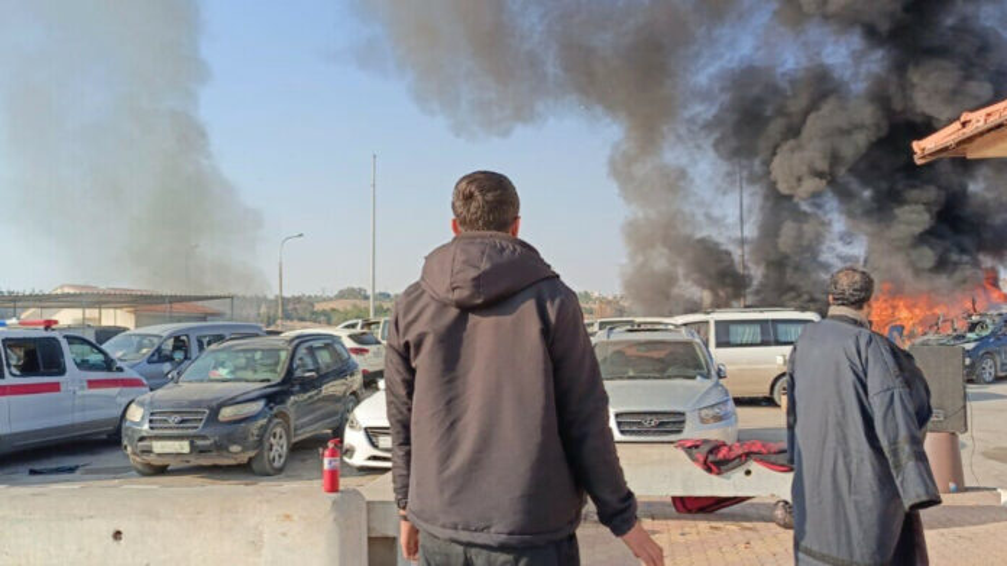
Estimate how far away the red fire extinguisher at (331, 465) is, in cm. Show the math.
Opposite edges: (331, 439), (331, 493)
True size ≈ 28.2 cm
Apparent size = 493 - 439 = 54 px
Focal length ≈ 820 px
Depth = focal length × true size / apparent size = 820 × 28.2 / 54 = 428.2 cm
